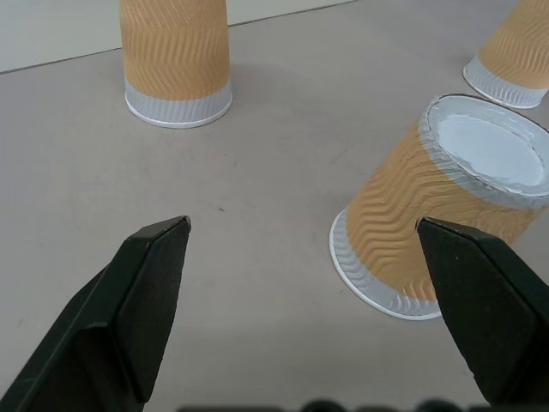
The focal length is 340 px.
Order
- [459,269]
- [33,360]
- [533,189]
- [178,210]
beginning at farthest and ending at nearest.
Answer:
[178,210]
[533,189]
[459,269]
[33,360]

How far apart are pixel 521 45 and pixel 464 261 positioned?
0.291 metres

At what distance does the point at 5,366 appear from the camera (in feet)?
0.447

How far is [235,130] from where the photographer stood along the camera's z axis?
0.766 feet

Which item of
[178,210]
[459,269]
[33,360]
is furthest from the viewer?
[178,210]

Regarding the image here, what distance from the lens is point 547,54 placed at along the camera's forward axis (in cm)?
27.6

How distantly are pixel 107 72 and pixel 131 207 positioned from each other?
0.129 m

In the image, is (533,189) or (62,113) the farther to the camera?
(62,113)

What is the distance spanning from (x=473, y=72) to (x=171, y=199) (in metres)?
0.293

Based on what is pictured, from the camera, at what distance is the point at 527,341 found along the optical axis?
0.060 meters

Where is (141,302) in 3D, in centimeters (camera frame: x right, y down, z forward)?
(-2.7, 1.9, 6.8)

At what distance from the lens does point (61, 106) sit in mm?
225

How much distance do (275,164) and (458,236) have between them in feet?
0.486

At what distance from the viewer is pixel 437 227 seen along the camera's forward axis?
0.311ft

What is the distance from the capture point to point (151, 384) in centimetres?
7.3

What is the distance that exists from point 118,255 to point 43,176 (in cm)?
15.6

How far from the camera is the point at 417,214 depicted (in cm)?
14.0

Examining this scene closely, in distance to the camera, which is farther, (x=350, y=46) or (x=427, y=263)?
(x=350, y=46)

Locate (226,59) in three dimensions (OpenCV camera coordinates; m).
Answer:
(-0.032, -0.097, 0.219)

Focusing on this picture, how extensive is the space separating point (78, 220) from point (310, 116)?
16.8cm

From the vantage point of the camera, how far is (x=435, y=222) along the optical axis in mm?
96

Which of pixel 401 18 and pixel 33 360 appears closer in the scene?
pixel 33 360

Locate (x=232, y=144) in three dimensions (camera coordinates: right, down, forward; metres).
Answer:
(-0.028, -0.042, 0.226)
